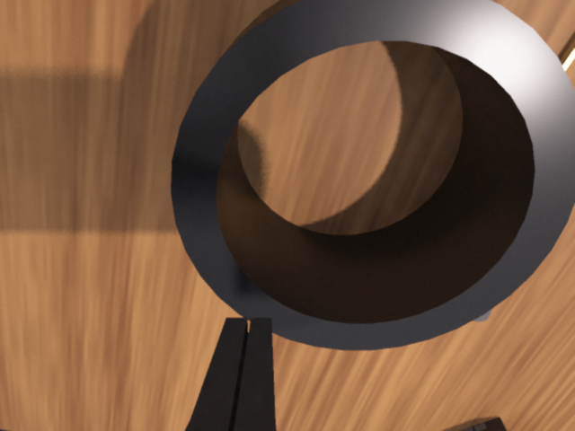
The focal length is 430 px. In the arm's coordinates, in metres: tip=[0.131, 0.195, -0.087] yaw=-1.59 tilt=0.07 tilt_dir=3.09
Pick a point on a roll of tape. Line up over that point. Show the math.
Roll of tape: pixel (419, 252)
Spot straight below the gripper: (252, 306)
Error right in the picture ≈ 0.053 m
Error up in the picture ≈ 0.002 m
Picture right, in the arm's axes = (cos(yaw), sin(yaw)) = (cos(-1.59), sin(-1.59)) = (-0.019, -1.000)
Picture up, in the arm's axes = (-sin(yaw), cos(yaw)) = (1.000, -0.019)
Move = error right × picture right + error up × picture up = 0.053 × (-0.019, -1.000) + 0.002 × (1.000, -0.019) = (0.001, -0.053) m
New position = tip + move = (0.131, 0.195) + (0.001, -0.053) = (0.132, 0.142) m
Distance to move = √(0.001² + (-0.053)²) = 0.053 m
Lined up to begin with (within 0.02 m)? 0.053 ≥ 0.02, so no
